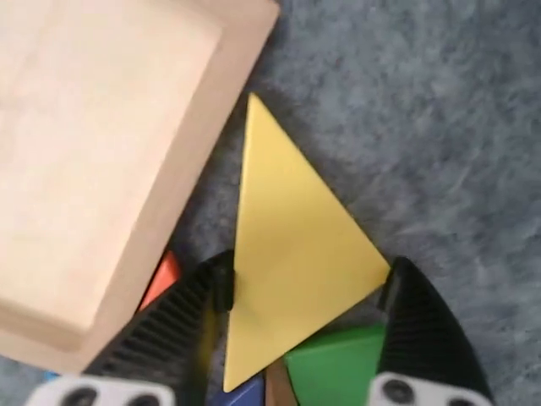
<question>What distance is point <231, 229> from the camera at?
1. 28 millimetres
2. 14 millimetres
3. 57 millimetres
4. 117 millimetres</question>
<answer>4</answer>
<question>I need to know: is point <319, 128> over 70 millimetres from the camera?
1. Yes
2. No</question>
<answer>1</answer>
<question>Range to point <205, 249>?
1. 120 millimetres
2. 215 millimetres
3. 67 millimetres</question>
<answer>1</answer>
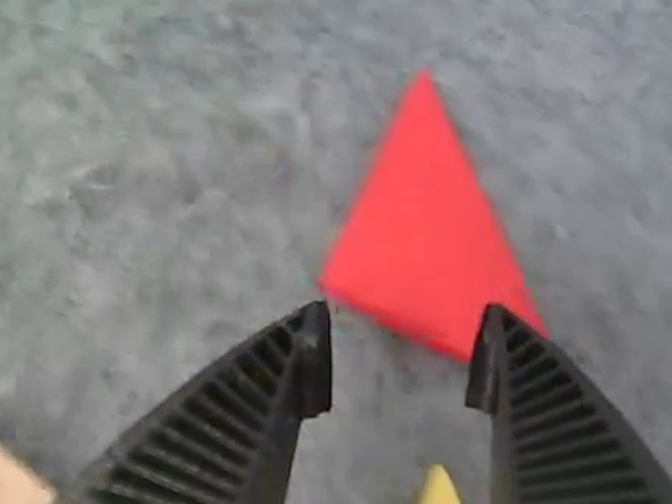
<question>What distance is the red triangle located at <421, 221> from the camera at?
1. 20 millimetres
2. 90 millimetres
3. 42 millimetres
4. 190 millimetres</question>
<answer>4</answer>
<question>I need to know: is point <664, 374> over 87 millimetres from the camera?
1. Yes
2. No</question>
<answer>1</answer>
<question>Range to point <111, 218>?
1. 828 millimetres
2. 499 millimetres
3. 300 millimetres
4. 181 millimetres</question>
<answer>4</answer>
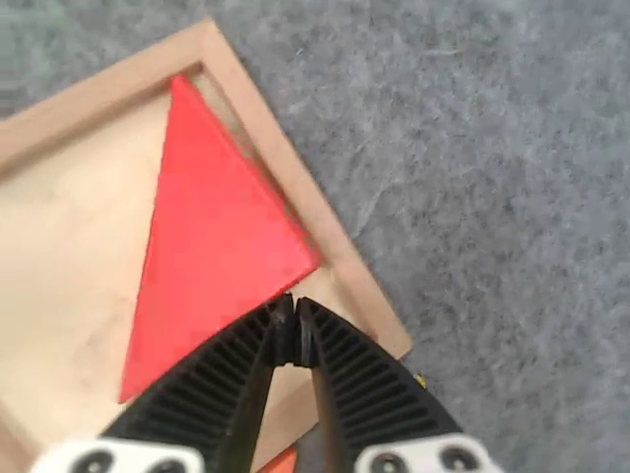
<question>What distance is the tray located at <284, 167> from the camera at?
1. 320 millimetres
2. 152 millimetres
3. 673 millimetres</question>
<answer>2</answer>
<question>I need to know: is point <433, 260> over 70 millimetres from the camera?
1. No
2. Yes</question>
<answer>2</answer>
<question>Range to the red triangle located at <213, 247>?
1. 208 millimetres
2. 138 millimetres</question>
<answer>2</answer>
